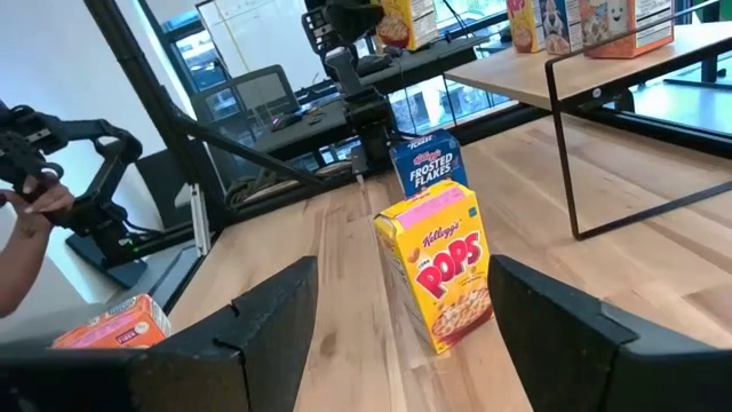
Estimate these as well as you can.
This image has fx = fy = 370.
If one arm comes in from the left edge of the photo and another from the right, which arm is farther from the orange box at (133, 325), left or right?
Right
Which side of the frame should the arm head for if it wants to avoid the orange box at (133, 325): left or right?
Right
